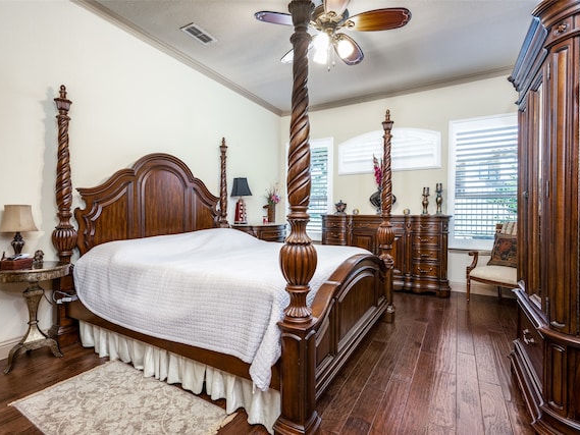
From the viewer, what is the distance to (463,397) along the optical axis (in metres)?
1.77

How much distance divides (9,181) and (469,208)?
498 cm

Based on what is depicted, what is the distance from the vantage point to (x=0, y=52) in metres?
2.18

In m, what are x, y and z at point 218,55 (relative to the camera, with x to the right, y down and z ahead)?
(-0.86, -1.95, 3.54)

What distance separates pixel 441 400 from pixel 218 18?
11.8 ft

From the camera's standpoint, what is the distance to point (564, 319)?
1337 mm

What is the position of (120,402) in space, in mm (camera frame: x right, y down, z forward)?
(-996, 1091, 1732)

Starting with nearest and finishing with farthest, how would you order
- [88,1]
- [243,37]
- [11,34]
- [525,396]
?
[525,396] → [11,34] → [88,1] → [243,37]

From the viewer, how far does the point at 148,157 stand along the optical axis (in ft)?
10.1

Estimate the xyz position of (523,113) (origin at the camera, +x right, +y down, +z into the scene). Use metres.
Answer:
(1.62, -0.72, 2.05)

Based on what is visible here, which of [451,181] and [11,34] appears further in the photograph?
[451,181]

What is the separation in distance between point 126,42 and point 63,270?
7.59ft

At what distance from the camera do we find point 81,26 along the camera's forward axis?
2.63 metres

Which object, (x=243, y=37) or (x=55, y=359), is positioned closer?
(x=55, y=359)

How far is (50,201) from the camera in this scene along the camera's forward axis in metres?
2.45

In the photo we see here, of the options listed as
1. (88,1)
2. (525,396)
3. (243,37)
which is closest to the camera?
(525,396)

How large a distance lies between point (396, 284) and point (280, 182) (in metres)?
2.69

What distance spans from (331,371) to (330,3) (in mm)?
2474

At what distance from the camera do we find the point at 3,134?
219cm

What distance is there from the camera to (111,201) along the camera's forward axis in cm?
276

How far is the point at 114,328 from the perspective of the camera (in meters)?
2.12

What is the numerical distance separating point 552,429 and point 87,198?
348cm

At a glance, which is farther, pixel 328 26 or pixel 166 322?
pixel 328 26
